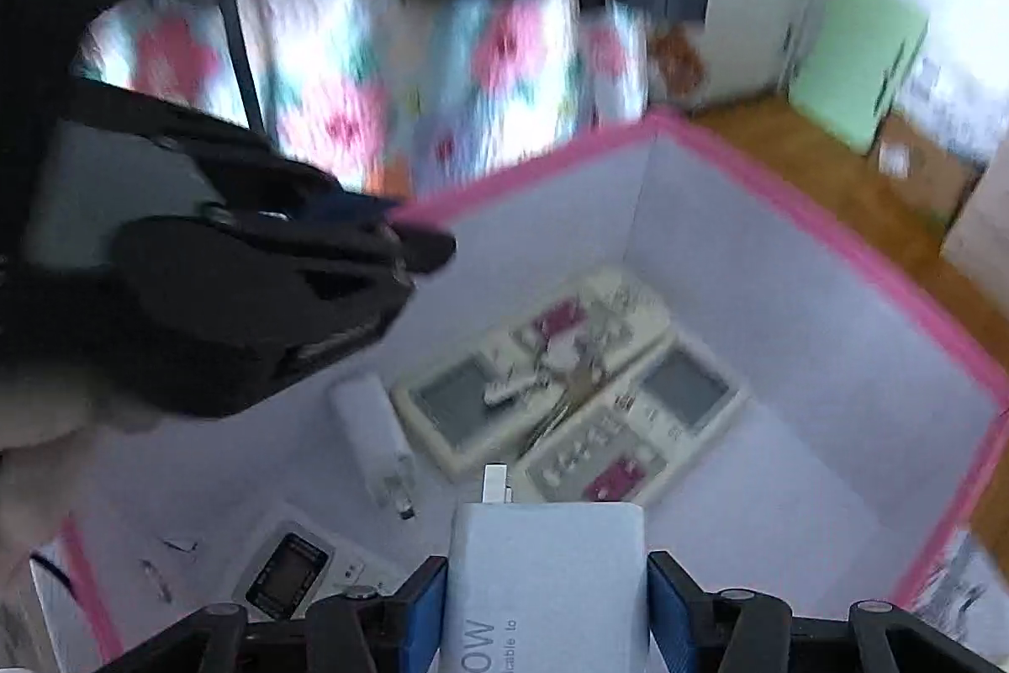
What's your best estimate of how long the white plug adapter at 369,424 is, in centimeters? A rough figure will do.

approx. 6 cm

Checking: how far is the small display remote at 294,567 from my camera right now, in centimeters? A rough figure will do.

approx. 23 cm

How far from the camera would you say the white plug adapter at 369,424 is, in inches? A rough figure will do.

approx. 9 in

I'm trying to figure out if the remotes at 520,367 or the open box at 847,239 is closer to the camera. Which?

the open box

